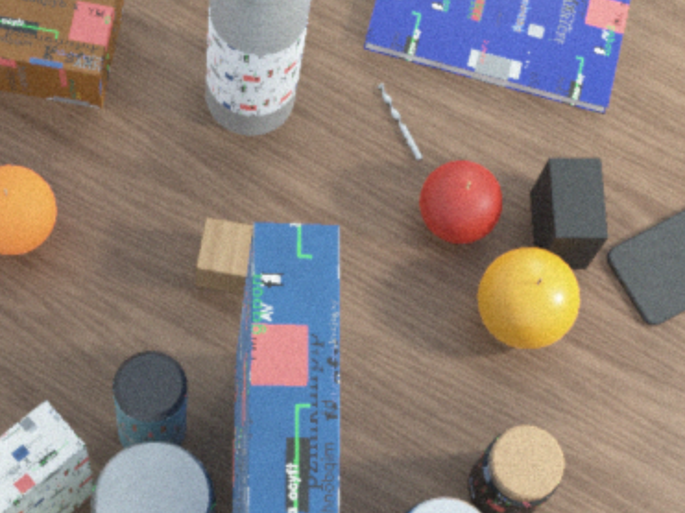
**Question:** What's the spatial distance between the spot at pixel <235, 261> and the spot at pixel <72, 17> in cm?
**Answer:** 24 centimetres

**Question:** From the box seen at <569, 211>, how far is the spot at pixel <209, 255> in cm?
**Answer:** 29 centimetres

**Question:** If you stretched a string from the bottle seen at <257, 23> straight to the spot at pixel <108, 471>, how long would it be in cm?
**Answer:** 34 centimetres

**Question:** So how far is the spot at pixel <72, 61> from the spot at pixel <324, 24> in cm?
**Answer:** 23 centimetres

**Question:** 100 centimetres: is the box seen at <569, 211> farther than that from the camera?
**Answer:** Yes

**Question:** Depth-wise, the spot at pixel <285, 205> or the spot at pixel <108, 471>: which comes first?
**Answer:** The spot at pixel <108, 471>

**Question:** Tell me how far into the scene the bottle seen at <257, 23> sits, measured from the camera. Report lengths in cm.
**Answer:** 123 centimetres

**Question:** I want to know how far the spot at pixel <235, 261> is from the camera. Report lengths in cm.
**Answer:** 132 centimetres

